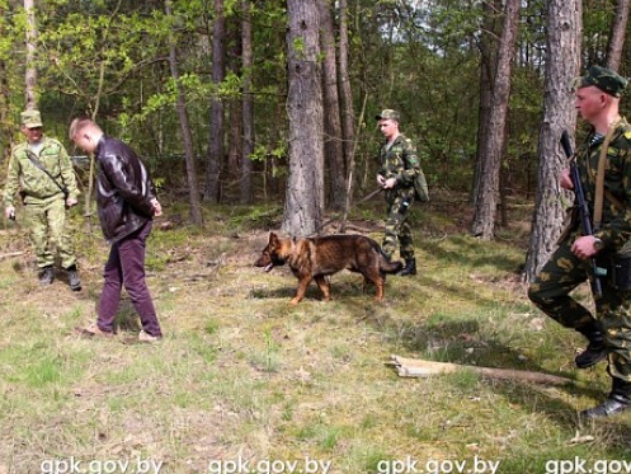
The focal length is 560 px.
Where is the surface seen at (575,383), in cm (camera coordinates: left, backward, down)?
(-200, -451, 113)

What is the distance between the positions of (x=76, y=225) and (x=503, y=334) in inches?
276

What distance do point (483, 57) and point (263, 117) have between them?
6708 millimetres

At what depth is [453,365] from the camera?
15.4ft

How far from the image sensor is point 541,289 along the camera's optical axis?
13.8 feet

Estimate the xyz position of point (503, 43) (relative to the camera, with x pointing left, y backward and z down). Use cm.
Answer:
(-341, -1046, -353)

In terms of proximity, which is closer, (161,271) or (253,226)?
(161,271)

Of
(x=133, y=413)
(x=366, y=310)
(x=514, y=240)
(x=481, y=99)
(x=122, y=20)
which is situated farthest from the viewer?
(x=481, y=99)

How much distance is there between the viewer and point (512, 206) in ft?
49.6

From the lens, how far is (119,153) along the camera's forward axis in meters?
4.85

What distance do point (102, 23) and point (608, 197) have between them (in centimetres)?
776

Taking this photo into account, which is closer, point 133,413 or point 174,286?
point 133,413

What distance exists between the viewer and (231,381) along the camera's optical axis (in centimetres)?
443

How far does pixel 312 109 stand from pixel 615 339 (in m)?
5.83

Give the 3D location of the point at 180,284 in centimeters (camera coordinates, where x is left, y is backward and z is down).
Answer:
(187, -763, 65)

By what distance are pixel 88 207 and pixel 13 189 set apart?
1.67m

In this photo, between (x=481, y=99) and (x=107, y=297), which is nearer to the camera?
(x=107, y=297)

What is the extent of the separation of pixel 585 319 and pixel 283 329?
2742 mm

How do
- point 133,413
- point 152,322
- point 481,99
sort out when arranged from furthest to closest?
point 481,99 > point 152,322 > point 133,413

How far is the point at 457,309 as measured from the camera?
642cm

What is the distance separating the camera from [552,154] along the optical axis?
6.59 meters

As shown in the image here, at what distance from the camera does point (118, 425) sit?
12.4 feet

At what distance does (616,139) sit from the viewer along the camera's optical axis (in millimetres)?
3749
